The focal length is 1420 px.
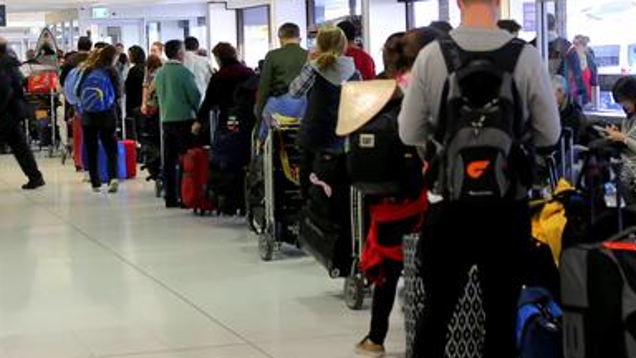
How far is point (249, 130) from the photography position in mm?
11008

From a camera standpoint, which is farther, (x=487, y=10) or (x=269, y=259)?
(x=269, y=259)

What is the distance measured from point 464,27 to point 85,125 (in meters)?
9.95

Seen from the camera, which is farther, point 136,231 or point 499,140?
point 136,231

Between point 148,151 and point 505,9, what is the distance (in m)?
8.82

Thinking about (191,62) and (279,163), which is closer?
(279,163)

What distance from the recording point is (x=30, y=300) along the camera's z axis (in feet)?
27.6

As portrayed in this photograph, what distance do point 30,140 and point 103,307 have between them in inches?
594

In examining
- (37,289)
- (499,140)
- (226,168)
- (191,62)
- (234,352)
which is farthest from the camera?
(191,62)

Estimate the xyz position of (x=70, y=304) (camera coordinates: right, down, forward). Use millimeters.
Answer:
(-1436, 725, 8241)

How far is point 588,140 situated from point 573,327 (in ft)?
16.3

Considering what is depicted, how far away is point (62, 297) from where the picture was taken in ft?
27.8

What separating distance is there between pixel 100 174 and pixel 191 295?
24.0ft

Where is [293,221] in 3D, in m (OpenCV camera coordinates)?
(-0.16, 0.28, 9.57)

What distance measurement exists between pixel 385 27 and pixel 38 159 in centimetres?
1039

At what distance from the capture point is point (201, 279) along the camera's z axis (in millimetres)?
9002

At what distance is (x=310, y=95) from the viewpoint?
788cm

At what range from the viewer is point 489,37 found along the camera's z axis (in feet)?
15.7

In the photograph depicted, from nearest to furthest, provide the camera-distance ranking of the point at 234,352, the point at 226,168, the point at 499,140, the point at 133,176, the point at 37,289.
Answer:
the point at 499,140 < the point at 234,352 < the point at 37,289 < the point at 226,168 < the point at 133,176

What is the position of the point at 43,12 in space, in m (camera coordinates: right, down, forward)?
(-7.80, -4.73, 40.69)

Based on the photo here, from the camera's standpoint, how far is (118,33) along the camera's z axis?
4473 centimetres

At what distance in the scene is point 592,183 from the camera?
5.44m

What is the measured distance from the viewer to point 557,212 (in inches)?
226
